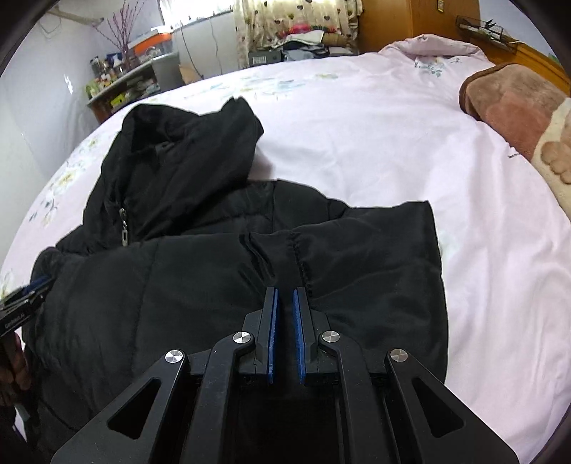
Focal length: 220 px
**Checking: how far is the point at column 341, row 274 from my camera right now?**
That's 4.6 inches.

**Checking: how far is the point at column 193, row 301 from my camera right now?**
That's 4.4 inches.

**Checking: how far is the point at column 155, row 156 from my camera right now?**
That's 7.8 inches.

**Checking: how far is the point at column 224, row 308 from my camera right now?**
That's 4.3 inches.

